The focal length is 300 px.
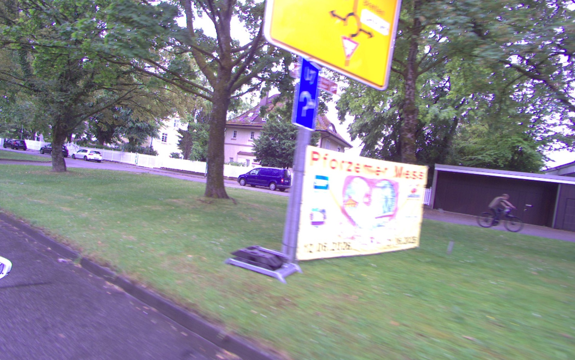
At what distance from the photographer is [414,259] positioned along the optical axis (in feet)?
18.9

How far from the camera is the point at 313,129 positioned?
4491 millimetres

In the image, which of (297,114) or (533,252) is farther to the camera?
(533,252)

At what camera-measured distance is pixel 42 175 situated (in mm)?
14766

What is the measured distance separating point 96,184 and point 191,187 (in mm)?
4292

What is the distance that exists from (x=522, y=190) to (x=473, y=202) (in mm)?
3148

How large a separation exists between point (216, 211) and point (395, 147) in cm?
2237

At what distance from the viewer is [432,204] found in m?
22.8

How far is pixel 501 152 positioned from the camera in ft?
83.7

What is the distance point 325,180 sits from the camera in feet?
16.2

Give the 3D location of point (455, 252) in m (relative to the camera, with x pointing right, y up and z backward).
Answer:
(3.80, -1.40, -6.72)

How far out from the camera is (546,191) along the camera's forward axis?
69.3ft

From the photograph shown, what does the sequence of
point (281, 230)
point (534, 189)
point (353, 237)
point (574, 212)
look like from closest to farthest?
1. point (353, 237)
2. point (281, 230)
3. point (574, 212)
4. point (534, 189)

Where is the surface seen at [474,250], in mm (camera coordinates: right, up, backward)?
(4440, -1444, -7073)

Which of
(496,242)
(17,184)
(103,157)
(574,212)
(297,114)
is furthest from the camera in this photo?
(103,157)

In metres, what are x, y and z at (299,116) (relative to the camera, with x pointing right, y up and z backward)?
(0.15, 0.97, -4.18)

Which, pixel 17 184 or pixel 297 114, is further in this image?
pixel 17 184

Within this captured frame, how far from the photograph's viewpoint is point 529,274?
5.43 metres

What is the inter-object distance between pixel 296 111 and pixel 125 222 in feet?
15.8

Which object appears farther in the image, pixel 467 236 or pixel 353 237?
pixel 467 236

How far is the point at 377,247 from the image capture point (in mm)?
5794

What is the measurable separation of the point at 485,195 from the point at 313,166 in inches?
920

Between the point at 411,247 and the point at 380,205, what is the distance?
1419 millimetres
